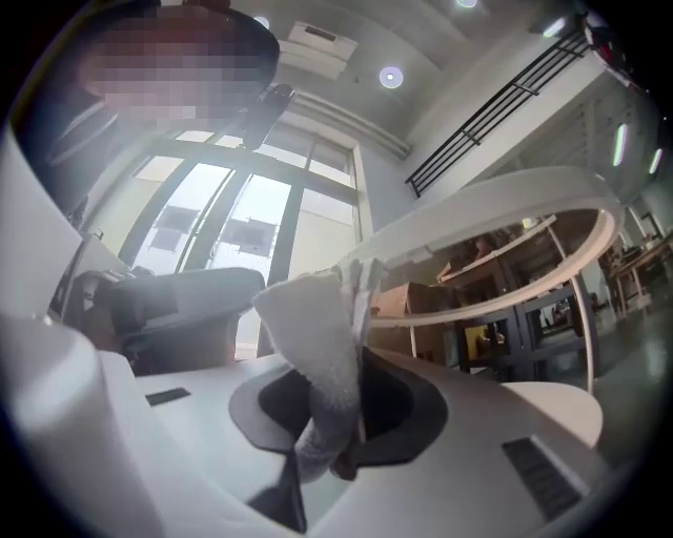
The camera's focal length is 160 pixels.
(1) I want to know how far the thin white leg at pixel (x=412, y=337) is from the camera.
Solution: The camera is 0.52 metres from the thin white leg at pixel (x=412, y=337).
(2) How far does the spot at pixel (x=327, y=146) lie from the point of view of this shot?
Solution: About 3.13 metres.
(3) How far would I have to move to get from the spot at pixel (x=425, y=172) to the thin white leg at pixel (x=412, y=337) in a straight line?
Solution: I get 3.64 metres.
